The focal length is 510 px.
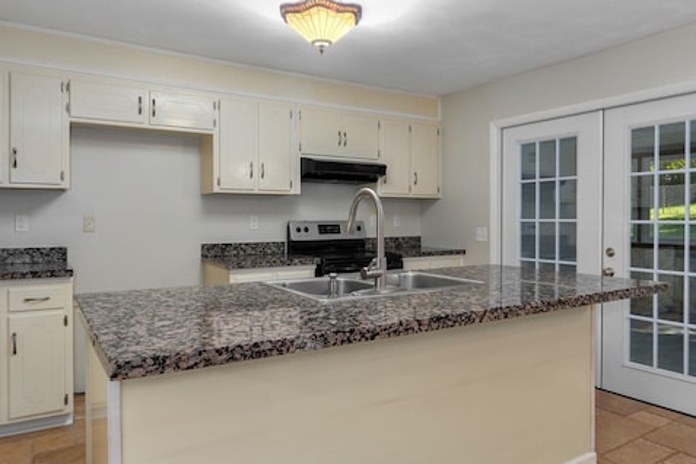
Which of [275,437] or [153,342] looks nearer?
[153,342]

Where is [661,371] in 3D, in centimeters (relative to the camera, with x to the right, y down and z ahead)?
(200, 89, 321)

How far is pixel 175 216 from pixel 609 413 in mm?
3242

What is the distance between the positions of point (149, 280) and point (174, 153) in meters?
0.96

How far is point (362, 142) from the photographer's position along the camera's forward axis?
4.38 metres

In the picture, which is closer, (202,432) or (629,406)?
(202,432)

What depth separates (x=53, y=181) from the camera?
3.19 metres

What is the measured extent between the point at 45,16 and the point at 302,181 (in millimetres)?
2114

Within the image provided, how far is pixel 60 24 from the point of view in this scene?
3082 mm

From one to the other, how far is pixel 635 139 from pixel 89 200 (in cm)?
371

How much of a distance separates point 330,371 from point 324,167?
2649 mm

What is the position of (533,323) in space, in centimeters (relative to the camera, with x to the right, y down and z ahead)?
(78, 38, 212)

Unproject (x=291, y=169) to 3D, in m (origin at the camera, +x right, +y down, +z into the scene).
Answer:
(-0.45, -0.49, 4.04)

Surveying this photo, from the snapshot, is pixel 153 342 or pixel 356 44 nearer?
pixel 153 342

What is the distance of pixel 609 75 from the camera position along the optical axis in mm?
3404

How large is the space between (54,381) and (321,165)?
2301 millimetres

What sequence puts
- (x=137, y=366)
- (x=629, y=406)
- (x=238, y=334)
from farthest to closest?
(x=629, y=406) > (x=238, y=334) > (x=137, y=366)

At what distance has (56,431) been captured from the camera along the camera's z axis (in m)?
3.01

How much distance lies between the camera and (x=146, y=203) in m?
3.75

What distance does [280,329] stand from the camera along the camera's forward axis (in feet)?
4.53

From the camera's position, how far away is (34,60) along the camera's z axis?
3138 millimetres

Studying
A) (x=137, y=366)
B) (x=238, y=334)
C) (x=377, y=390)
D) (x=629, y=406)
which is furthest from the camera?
(x=629, y=406)

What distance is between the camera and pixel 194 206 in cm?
394
